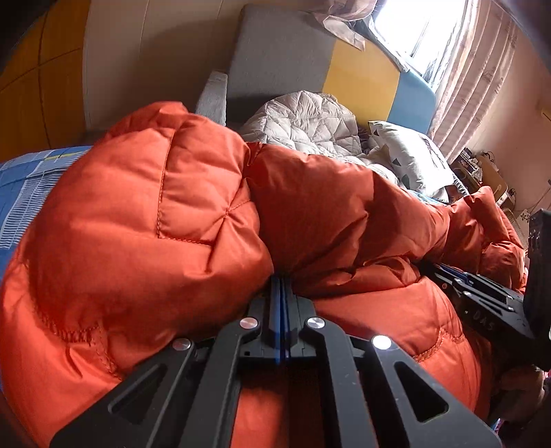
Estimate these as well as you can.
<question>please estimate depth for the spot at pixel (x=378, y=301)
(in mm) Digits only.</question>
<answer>105</answer>
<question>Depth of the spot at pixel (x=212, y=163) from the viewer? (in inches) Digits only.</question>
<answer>3.9</answer>
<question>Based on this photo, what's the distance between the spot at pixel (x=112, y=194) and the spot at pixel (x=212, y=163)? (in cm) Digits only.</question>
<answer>5.1</answer>
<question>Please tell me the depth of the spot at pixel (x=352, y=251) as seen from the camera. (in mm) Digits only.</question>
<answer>115</answer>
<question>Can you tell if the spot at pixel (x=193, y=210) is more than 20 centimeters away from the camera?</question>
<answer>no</answer>
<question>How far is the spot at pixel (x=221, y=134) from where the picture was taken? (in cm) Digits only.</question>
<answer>10.8</answer>
